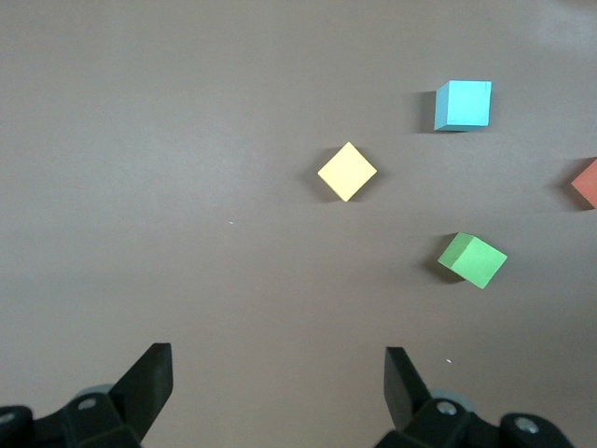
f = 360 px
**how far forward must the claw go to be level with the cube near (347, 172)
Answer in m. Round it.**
About 0.38 metres.

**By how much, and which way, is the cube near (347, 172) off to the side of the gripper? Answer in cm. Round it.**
Right: 8 centimetres.

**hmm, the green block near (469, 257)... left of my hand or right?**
Right.

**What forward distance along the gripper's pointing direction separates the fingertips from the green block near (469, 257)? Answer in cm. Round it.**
About 36 centimetres.

